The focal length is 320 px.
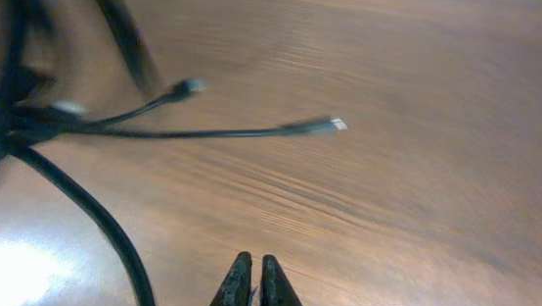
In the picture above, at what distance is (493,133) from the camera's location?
0.371 metres

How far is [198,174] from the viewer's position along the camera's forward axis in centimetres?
40.8

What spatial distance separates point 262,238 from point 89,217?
23.8 cm

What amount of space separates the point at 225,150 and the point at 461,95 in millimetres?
294

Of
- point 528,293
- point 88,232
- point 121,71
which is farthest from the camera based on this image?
point 121,71

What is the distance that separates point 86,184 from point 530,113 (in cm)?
56.0

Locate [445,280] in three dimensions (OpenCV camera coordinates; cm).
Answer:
(18.7, 13.7, 34.3)

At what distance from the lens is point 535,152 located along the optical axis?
36.1 cm

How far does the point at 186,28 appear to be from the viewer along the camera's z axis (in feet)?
1.515

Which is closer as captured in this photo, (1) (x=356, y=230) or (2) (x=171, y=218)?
(1) (x=356, y=230)

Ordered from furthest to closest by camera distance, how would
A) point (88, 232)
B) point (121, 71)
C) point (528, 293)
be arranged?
point (121, 71), point (88, 232), point (528, 293)

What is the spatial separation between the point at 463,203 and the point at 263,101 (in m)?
0.262

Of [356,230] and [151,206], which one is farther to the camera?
[151,206]

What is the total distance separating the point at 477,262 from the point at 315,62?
297 millimetres

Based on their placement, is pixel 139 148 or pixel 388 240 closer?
pixel 388 240

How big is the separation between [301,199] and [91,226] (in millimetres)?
281

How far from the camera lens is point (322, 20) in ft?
1.423

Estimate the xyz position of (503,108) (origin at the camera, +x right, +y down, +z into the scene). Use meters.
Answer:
(0.269, -0.051, 0.376)

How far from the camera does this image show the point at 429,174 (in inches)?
14.58

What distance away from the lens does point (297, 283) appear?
0.362 meters

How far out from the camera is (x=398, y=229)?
361mm

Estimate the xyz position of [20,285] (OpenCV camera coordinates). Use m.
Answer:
(-0.338, 0.178, 0.408)

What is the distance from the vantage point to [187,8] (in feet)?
1.542
